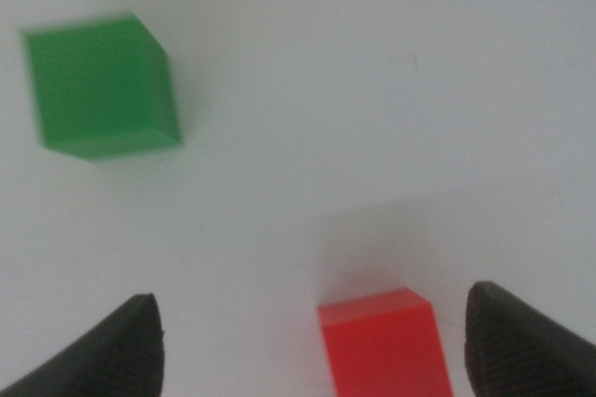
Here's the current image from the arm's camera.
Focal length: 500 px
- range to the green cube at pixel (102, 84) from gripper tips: 15.3 cm
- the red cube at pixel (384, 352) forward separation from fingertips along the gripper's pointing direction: 7.1 cm
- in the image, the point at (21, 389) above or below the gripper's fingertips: below
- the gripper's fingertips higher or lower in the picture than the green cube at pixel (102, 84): lower
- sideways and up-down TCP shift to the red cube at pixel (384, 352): 2.9 cm to the right and 6.2 cm down
